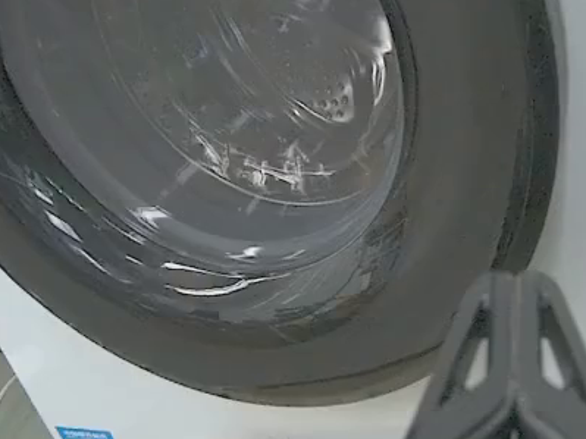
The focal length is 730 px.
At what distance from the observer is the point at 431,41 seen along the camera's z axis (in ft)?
1.263

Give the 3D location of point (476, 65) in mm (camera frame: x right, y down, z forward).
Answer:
(94, -81, 370)

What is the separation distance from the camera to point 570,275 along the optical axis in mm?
441

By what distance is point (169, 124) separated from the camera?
1.914ft

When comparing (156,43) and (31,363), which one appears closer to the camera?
(156,43)

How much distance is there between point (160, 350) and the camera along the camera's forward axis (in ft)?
1.931

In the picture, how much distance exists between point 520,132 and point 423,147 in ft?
0.218

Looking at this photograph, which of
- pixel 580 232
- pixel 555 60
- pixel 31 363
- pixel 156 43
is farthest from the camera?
pixel 31 363

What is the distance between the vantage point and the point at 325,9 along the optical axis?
47.2cm

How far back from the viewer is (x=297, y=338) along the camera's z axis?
1.693 feet

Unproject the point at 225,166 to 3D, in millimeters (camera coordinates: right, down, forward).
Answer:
(-48, -39, 578)

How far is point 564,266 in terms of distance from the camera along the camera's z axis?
0.440 meters

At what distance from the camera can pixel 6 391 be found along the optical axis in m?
1.170

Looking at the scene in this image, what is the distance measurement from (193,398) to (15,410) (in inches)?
21.33

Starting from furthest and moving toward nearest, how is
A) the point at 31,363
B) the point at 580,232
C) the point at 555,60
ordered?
1. the point at 31,363
2. the point at 580,232
3. the point at 555,60

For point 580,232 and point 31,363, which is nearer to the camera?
point 580,232

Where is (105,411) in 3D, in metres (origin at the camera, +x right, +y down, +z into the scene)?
(-0.171, 0.182, 0.738)

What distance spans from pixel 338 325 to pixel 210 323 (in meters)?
0.104

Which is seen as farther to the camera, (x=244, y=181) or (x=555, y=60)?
(x=244, y=181)

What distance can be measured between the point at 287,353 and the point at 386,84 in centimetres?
20.1

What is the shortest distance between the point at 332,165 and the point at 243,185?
0.277 ft

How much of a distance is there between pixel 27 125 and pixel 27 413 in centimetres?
62.7

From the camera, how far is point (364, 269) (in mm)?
475
